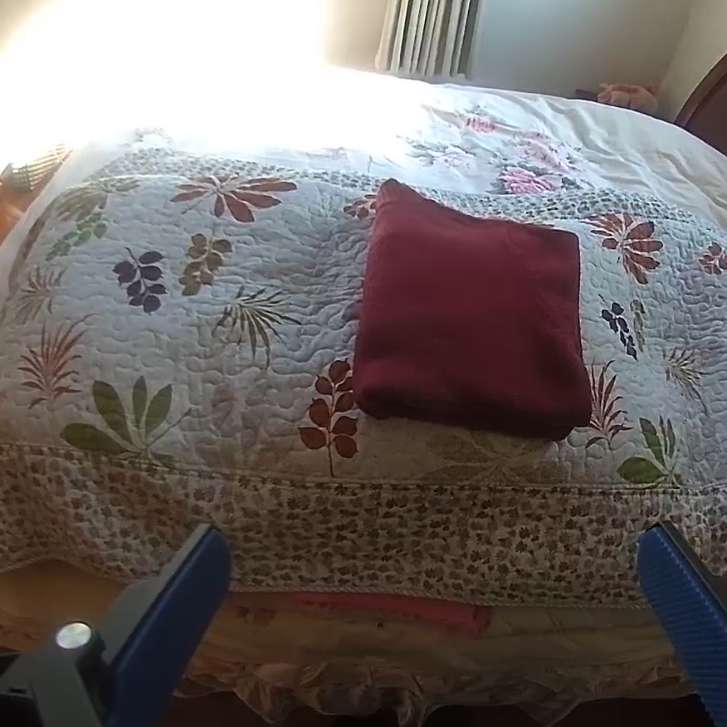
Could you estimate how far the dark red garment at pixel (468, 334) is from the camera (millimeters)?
479mm
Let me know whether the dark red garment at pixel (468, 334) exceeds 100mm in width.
yes
